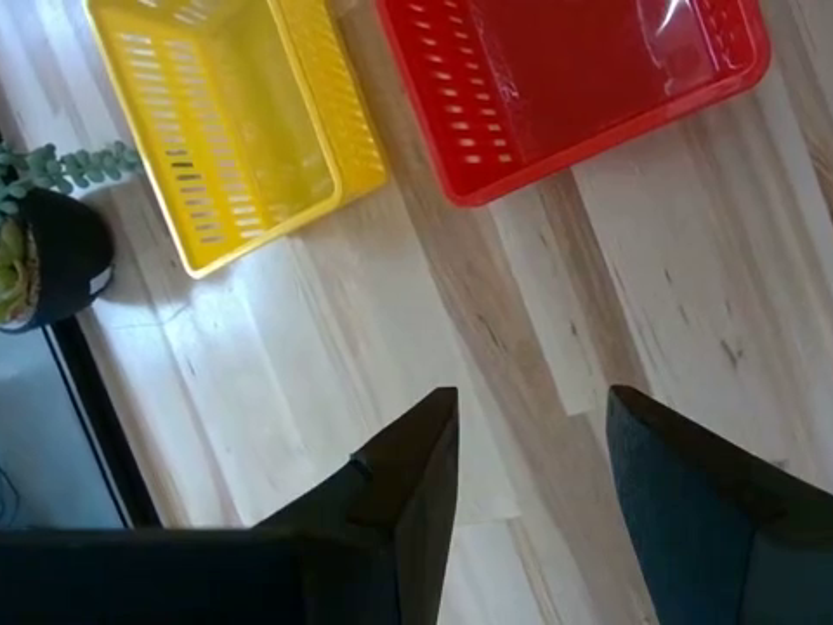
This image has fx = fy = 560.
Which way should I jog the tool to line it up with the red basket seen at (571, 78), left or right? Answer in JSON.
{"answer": "right"}
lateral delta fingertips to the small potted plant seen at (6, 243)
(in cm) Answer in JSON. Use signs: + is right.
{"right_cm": -30.4}
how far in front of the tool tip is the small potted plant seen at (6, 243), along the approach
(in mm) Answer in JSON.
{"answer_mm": 235}
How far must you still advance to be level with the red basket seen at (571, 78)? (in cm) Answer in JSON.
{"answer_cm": 16.8}
